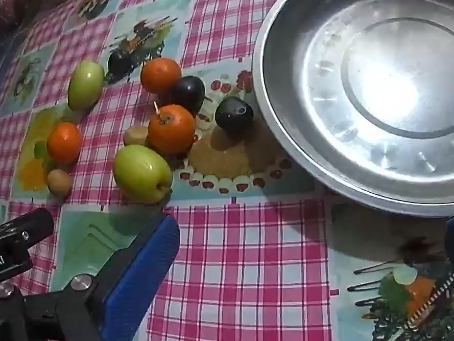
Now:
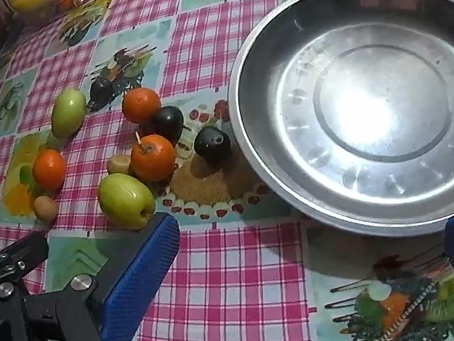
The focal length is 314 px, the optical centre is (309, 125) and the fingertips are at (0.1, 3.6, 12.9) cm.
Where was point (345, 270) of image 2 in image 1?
[371, 251]
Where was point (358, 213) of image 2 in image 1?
[386, 191]
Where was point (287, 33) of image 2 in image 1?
[313, 3]
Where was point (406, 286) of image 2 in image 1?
[433, 270]
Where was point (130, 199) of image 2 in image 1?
[146, 172]
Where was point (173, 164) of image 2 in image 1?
[193, 135]
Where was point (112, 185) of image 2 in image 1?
[127, 158]
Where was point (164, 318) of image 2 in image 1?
[177, 297]
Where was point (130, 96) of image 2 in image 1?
[150, 67]
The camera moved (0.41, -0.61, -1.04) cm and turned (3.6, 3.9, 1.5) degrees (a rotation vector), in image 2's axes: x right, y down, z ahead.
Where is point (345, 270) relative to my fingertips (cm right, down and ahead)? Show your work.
Same point in image 1: (371, 251)
Lens distortion: too large to triangulate
Depth ≈ 18.0 cm
Right of the camera ≈ 2.3 cm
Down from the camera ≈ 9.0 cm
Offset = (right, down, depth) - fingertips = (2.3, 9.0, 18.0) - (0.1, 3.6, 12.9) = (2.2, 5.4, 5.1) cm
Would closing now pinch that exact spot? no
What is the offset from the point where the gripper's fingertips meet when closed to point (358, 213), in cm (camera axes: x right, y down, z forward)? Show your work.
Same point in image 1: (386, 191)
Lens distortion: small
Corrected for the turn = (386, 191) rotated by (-3.6, -3.9, -1.5) degrees = (367, 209)
Disparity in x = 367 - 358 = 9 px, too small to triangulate
Depth ≈ 19.3 cm
Right of the camera ≈ 3.1 cm
Down from the camera ≈ 5.6 cm
Offset = (right, down, depth) - fingertips = (3.1, 5.6, 19.3) - (0.1, 3.6, 12.9) = (3.0, 2.0, 6.4) cm
Would closing now pinch that exact spot? no
